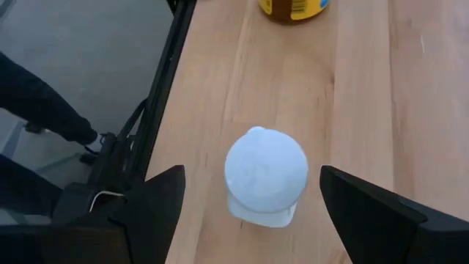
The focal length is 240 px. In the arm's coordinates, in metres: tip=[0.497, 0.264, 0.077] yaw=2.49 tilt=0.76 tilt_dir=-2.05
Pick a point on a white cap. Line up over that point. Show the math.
White cap: pixel (266, 162)
Spot straight below the gripper: (255, 174)
Offset right in the picture ≈ 0.005 m
Offset up in the picture ≈ 0.006 m
Picture right, in the arm's axes = (cos(yaw), sin(yaw)) = (cos(2.49), sin(2.49)) = (-0.795, 0.606)
Picture up, in the arm's axes = (-sin(yaw), cos(yaw)) = (-0.606, -0.795)
Move = offset right * picture right + offset up * picture up = 0.005 * (-0.795, 0.606) + 0.006 * (-0.606, -0.795) = (-0.008, -0.002) m
New position = tip + move = (0.497, 0.264) + (-0.008, -0.002) = (0.489, 0.262) m
Distance to move = sqrt((-0.008)^2 + (-0.002)^2) = 0.008 m
Already lined up (within 0.02 m)? 0.008 < 0.02, so yes
